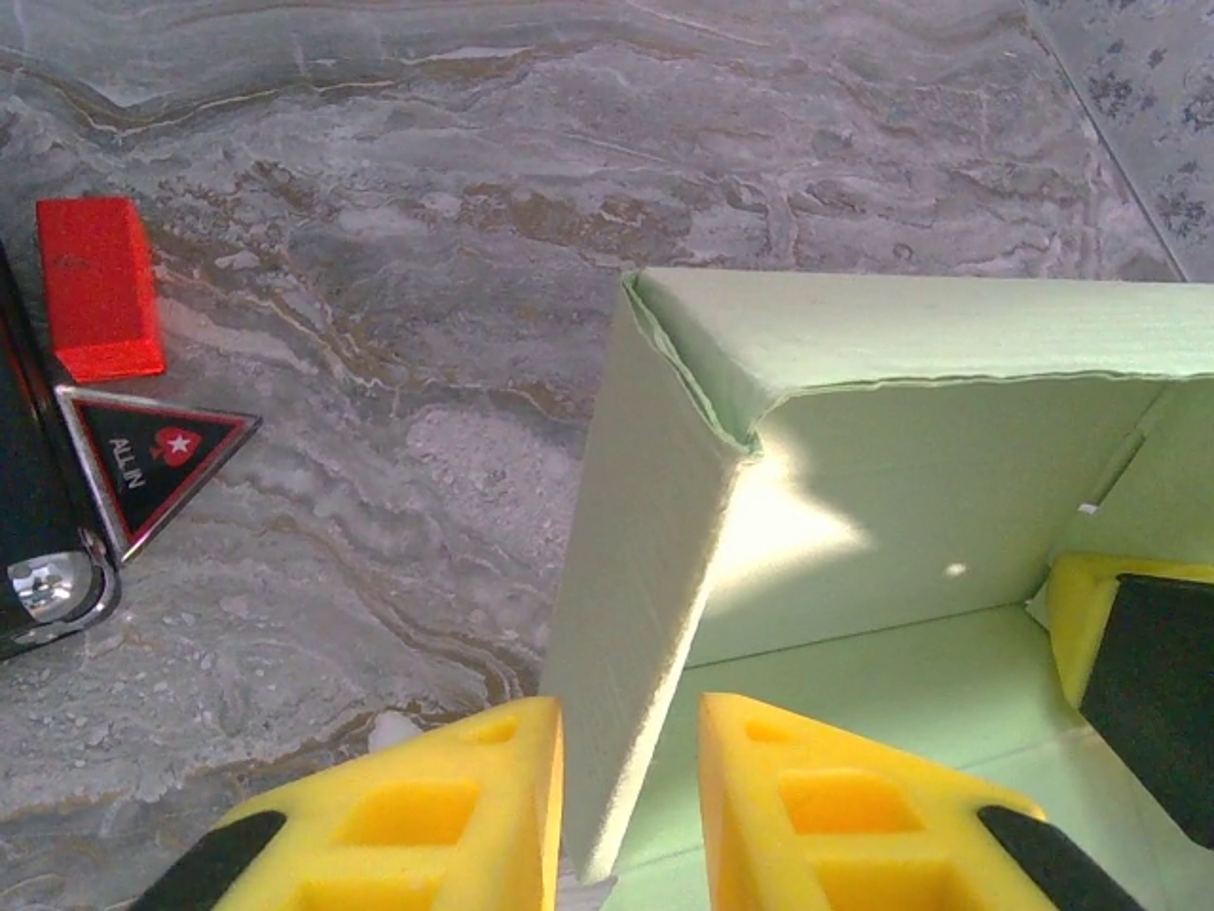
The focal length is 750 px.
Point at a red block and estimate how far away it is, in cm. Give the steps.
Location: (99, 285)
Edges: (88, 197), (111, 378)
Apparent size = √((111 − 88)² + (378 − 197)²) = 182 px
Actual size ≈ 6.6 cm
Distance = focal length × actual size / apparent size = 750 × 6.6 / 182 = 27.2 cm
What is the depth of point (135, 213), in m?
0.279
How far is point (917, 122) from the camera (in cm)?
47.9
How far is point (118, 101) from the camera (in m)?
0.313
